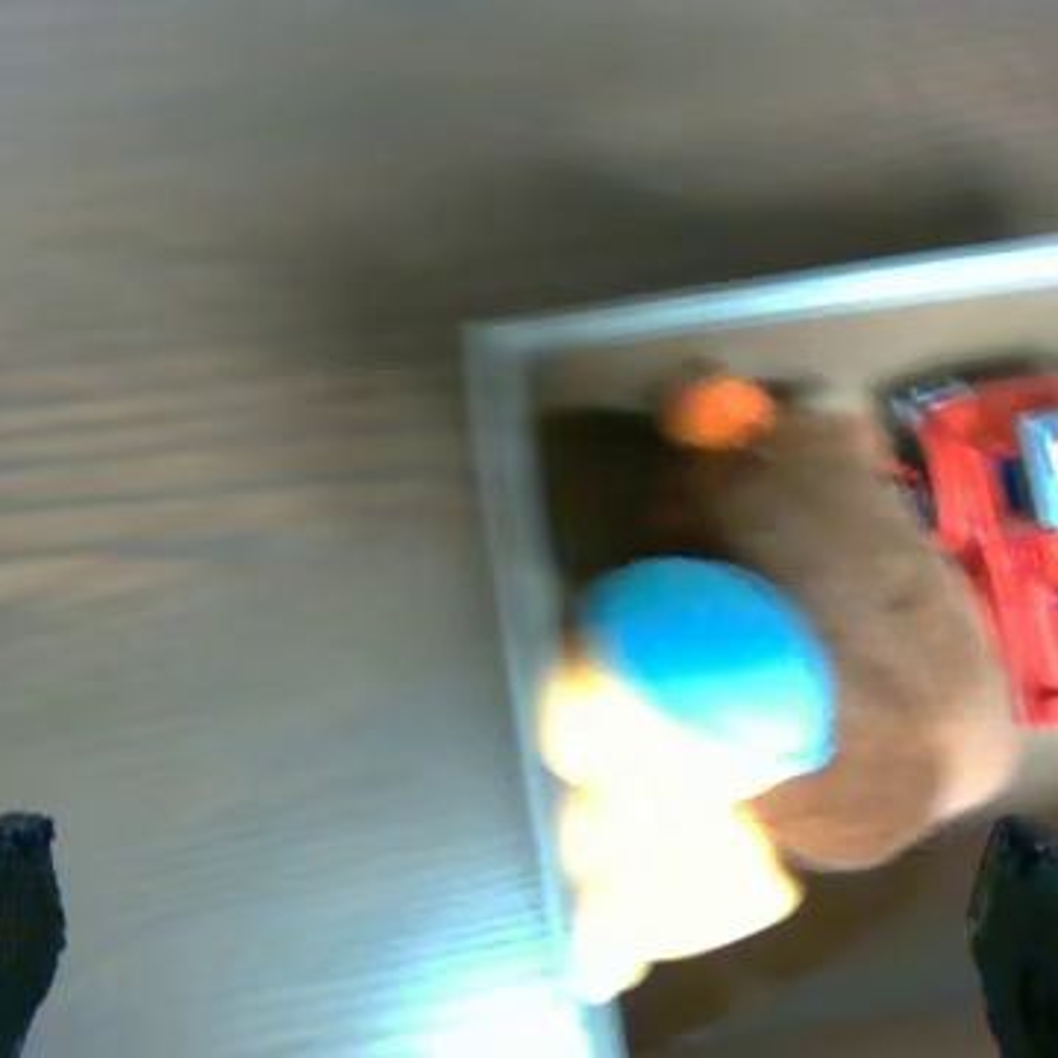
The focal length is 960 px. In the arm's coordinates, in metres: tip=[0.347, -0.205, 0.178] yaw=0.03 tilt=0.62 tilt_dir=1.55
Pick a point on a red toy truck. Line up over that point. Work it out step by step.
Red toy truck: pixel (1044, 468)
Going straight down, the gripper lands at: (470, 750)
Offset right in the picture: about 0.129 m
Offset up in the picture: about 0.069 m
Picture right, in the arm's axes = (cos(yaw), sin(yaw)) = (cos(0.03), sin(0.03)) = (1.000, 0.030)
Picture up, in the arm's axes = (-sin(yaw), cos(yaw)) = (-0.030, 1.000)
Move = offset right * picture right + offset up * picture up = 0.129 * (1.000, 0.030) + 0.069 * (-0.030, 1.000) = (0.127, 0.073) m
Goal = tip + move = (0.347, -0.205) + (0.127, 0.073) = (0.474, -0.132) m
Length of the move = sqrt(0.127^2 + 0.073^2) = 0.146 m
Lined up before the move (within 0.02 m)? 0.146 >= 0.02, so no
